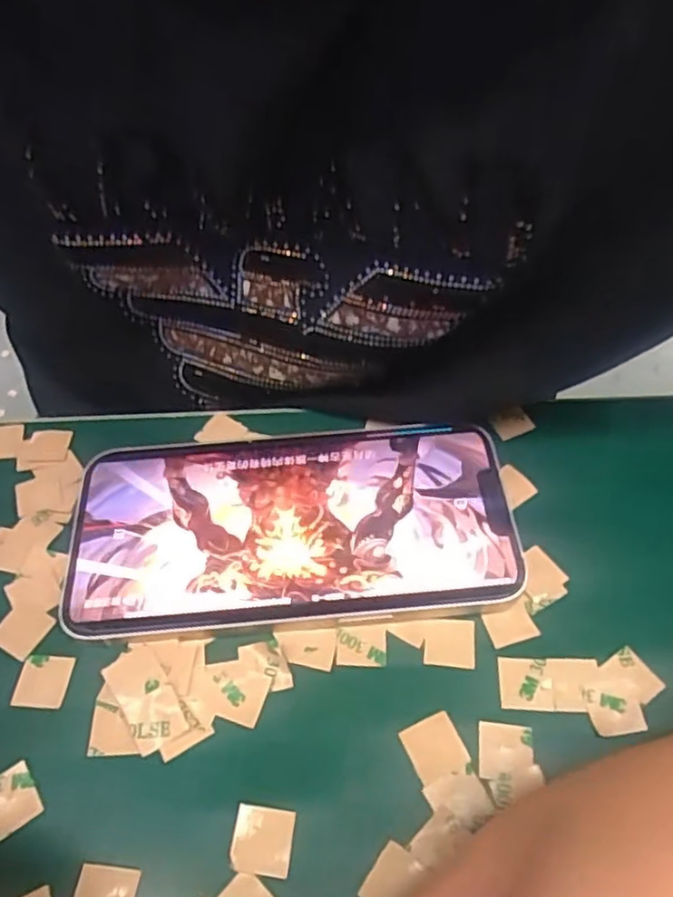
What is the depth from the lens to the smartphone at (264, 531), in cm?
22.3
